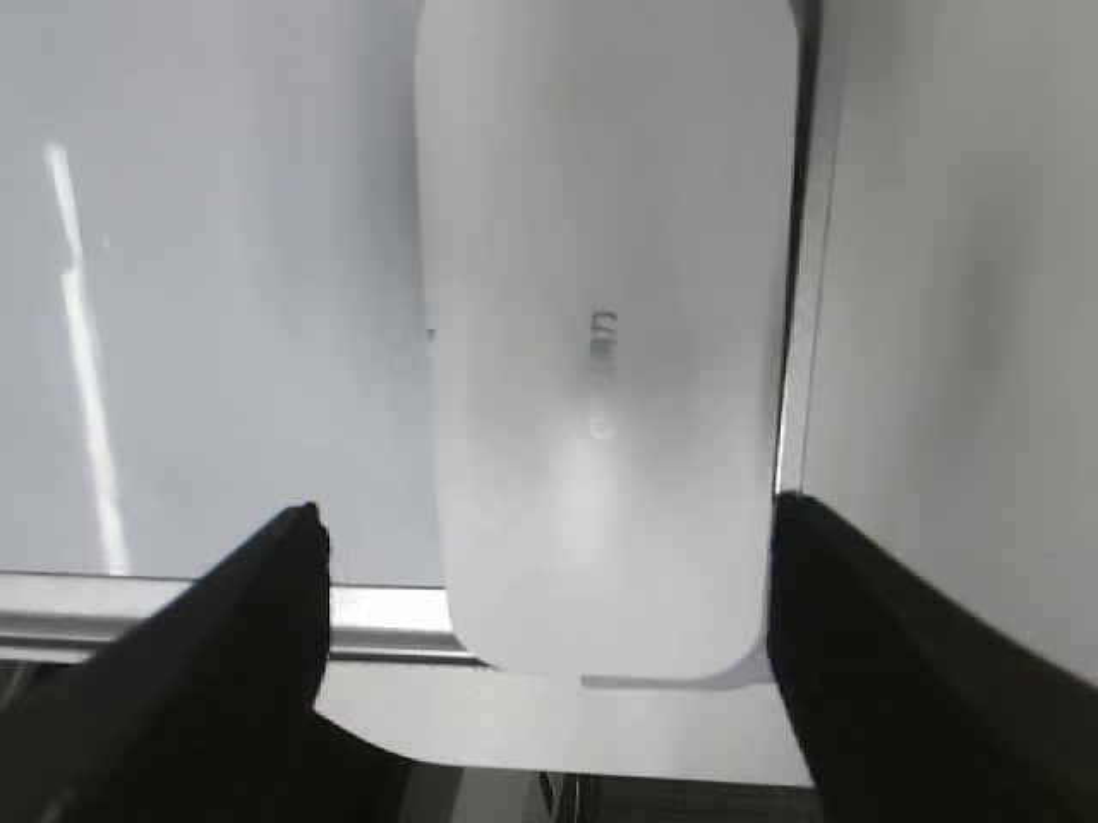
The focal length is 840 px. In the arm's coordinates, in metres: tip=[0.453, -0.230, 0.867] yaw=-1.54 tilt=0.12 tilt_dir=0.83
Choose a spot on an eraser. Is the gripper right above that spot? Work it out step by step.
Eraser: at (601, 343)
Going straight down, the gripper lands at: (560, 420)
Offset right in the image ≈ 0.007 m
Offset up in the image ≈ 0.015 m
Image right, in the arm's axes = (cos(yaw), sin(yaw)) = (cos(-1.54), sin(-1.54)) = (0.031, -1.000)
Image up, in the arm's axes = (-sin(yaw), cos(yaw)) = (1.000, 0.031)
Move = offset right × image right + offset up × image up = 0.007 × (0.031, -1.000) + 0.015 × (1.000, 0.031) = (0.015, -0.007) m
Goal = tip + move = (0.453, -0.230) + (0.015, -0.007) = (0.468, -0.237) m
Distance to move = √(0.015² + (-0.007)²) = 0.017 m
Lined up (within 0.02 m)? 0.017 < 0.02, so yes
